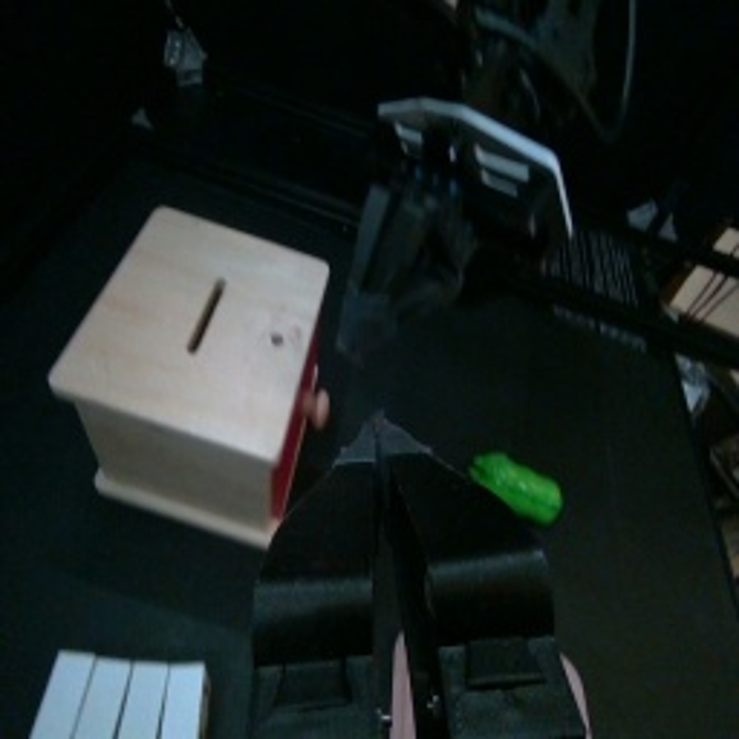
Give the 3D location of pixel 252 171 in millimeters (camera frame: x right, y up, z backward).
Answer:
(-161, 207, -619)

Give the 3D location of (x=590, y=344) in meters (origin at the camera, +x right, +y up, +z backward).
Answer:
(0.300, 0.029, -0.614)

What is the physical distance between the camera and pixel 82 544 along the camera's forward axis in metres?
0.360

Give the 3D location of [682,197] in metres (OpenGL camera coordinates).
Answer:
(0.516, 0.217, -0.739)

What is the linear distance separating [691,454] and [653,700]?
0.257m

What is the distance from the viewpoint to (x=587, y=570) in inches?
17.58

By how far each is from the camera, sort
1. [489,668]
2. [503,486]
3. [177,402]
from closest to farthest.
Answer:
[489,668] → [177,402] → [503,486]

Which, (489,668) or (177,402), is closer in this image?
(489,668)

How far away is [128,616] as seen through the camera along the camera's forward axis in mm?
342

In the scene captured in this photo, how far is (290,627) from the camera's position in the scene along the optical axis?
70 millimetres

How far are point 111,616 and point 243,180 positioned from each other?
42.7 centimetres

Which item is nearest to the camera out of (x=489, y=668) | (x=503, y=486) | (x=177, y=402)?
(x=489, y=668)

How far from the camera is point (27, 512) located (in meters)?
0.362

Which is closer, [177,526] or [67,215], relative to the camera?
[177,526]

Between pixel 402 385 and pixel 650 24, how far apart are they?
1.701ft

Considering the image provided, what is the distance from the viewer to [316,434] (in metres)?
0.457

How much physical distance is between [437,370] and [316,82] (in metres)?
0.430

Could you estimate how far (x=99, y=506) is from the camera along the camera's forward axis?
37.7 centimetres

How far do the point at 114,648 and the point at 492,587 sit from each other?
14.00 inches

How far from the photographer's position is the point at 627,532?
0.478 m

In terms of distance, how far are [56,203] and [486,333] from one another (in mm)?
519

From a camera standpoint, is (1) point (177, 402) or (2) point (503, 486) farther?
(2) point (503, 486)

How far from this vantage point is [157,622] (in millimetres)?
345
